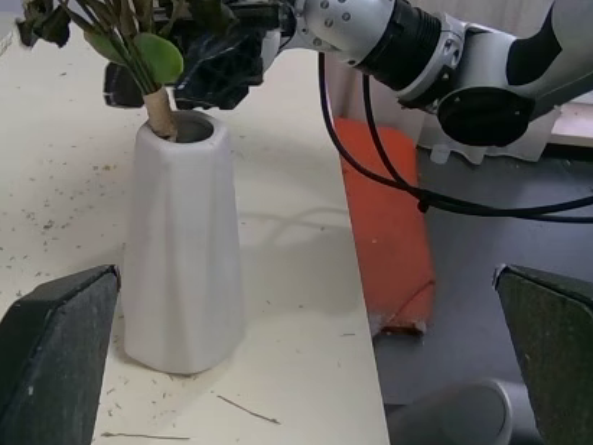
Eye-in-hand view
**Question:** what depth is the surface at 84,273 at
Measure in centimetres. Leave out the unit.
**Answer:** 9.2

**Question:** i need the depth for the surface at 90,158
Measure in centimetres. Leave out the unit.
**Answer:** 47.7

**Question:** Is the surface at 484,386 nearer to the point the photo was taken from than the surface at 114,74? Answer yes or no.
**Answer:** No

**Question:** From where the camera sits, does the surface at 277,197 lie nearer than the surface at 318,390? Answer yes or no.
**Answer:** No

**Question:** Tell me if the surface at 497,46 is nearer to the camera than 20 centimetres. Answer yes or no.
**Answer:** No

